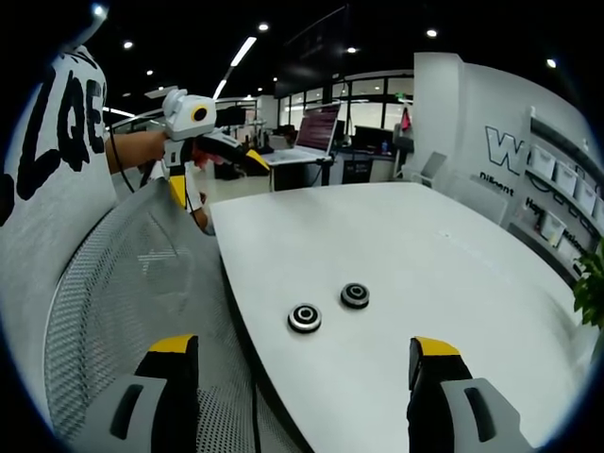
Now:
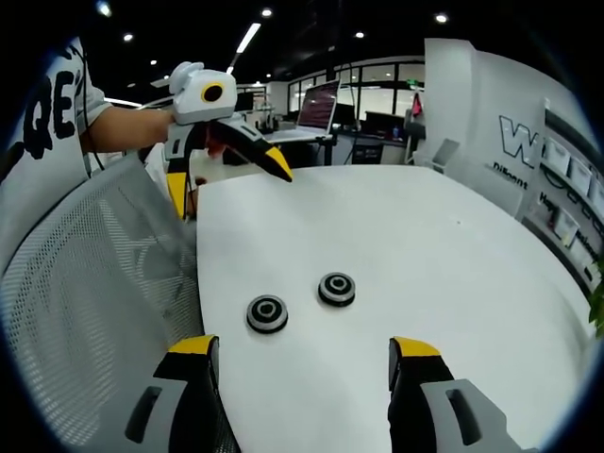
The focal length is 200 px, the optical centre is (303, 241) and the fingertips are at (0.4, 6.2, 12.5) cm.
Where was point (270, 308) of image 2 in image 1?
[308, 313]
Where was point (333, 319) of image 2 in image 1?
[354, 320]
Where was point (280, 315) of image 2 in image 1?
[316, 318]
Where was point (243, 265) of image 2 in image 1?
[273, 277]
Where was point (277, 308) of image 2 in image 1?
[314, 313]
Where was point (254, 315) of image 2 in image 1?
[296, 318]
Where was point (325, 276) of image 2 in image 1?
[345, 286]
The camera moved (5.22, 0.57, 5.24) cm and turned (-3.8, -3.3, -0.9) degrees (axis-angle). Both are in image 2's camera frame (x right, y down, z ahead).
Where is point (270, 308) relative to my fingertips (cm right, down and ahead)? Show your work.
Same point in image 1: (308, 313)
Lens distortion: small
Without the rotation = (308, 313) rotated by (3.8, 3.3, 0.9) degrees = (318, 299)
Disparity in x = 318 − 270 = 48 px
Pixels from centre = 318 − 303 = 15 px
Depth = (focal length × move right − pixels from centre × move ahead) ÷ disparity = (200 × 5.22 − 15 × 5.24) ÷ 48 = (1044 − 78.6) ÷ 48 = 965.4 ÷ 48 = 20.1 cm
Right of the camera ≈ -3.5 cm
Down from the camera ≈ 7.0 cm
Offset = (right, down, depth) − fingertips = (-3.5, 7.0, 20.1) − (0.4, 6.2, 12.5) = (-3.9, 0.8, 7.6) cm
Between the fingers? no
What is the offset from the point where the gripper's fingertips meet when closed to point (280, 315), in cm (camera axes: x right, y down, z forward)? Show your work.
Same point in image 1: (316, 318)
Lens distortion: small
Without the rotation = (316, 318) rotated by (3.8, 3.3, 0.9) degrees = (326, 304)
Disparity in x = 326 − 280 = 46 px
Pixels from centre = 326 − 303 = 23 px
Depth = (focal length × move right − pixels from centre × move ahead) ÷ disparity = (200 × 5.22 − 23 × 5.24) ÷ 46 = (1044 − 120.52) ÷ 46 = 923.48 ÷ 46 = 20.1 cm
Right of the camera ≈ -2.5 cm
Down from the camera ≈ 7.7 cm
Offset = (right, down, depth) − fingertips = (-2.5, 7.7, 20.1) − (0.4, 6.2, 12.5) = (-2.9, 1.5, 7.6) cm
Between the fingers? no
